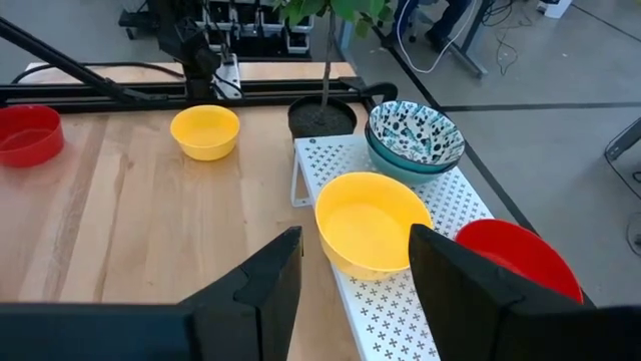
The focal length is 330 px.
If a person nudged the red mini bowl at [502, 241] into line with the gripper, toward which side of the image would they nudge it? left
Determine if the red mini bowl at [502, 241] sits right or left of the white perforated rack at [386, 316] in the picture. right
With the red mini bowl at [502, 241] as the goal, is the required motion of the yellow bowl at [371, 209] to the left or to the right in the image? right
Toward the white perforated rack at [386, 316] in the image: is the red mini bowl at [502, 241] moved up or down? down
